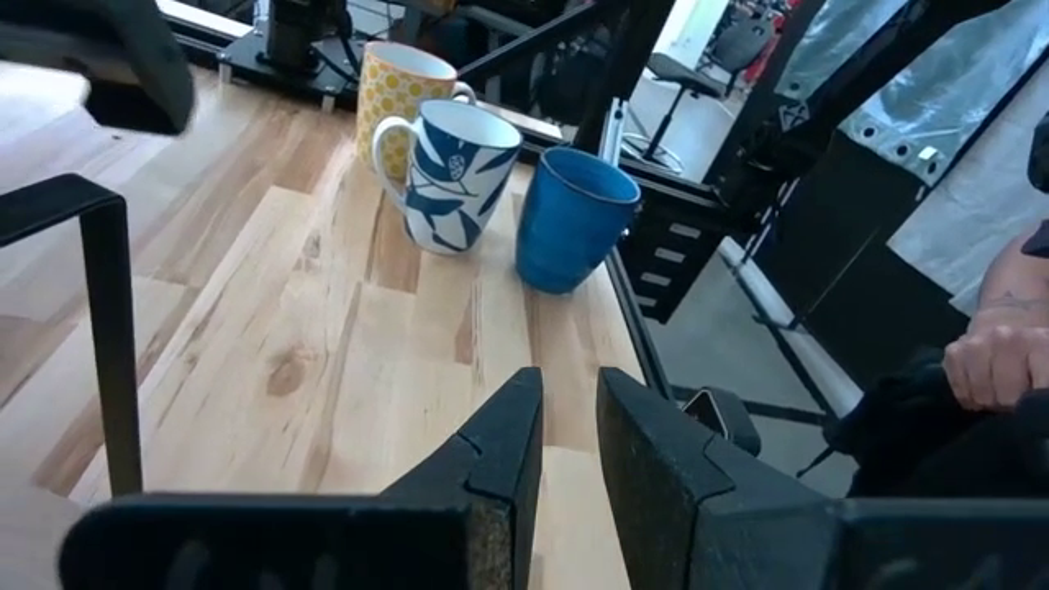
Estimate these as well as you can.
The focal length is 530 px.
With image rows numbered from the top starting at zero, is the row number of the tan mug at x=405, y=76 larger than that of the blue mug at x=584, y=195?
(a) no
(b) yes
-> (a) no
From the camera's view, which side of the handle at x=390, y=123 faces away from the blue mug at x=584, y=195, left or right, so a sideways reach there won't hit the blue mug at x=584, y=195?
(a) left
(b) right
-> (a) left
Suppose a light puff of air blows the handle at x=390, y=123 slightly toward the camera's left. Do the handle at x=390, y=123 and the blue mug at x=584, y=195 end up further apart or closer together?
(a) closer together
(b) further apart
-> (b) further apart
